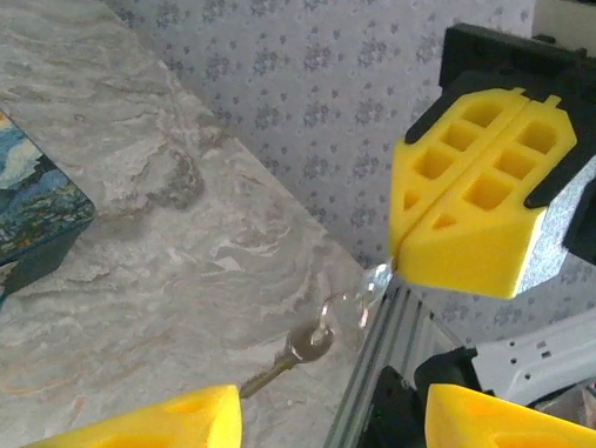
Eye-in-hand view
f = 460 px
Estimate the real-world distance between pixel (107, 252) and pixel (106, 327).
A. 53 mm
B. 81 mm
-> B. 81 mm
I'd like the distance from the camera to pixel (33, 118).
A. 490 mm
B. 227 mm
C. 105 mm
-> A. 490 mm
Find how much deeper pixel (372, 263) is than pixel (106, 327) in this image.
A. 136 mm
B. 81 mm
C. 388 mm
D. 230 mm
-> C. 388 mm
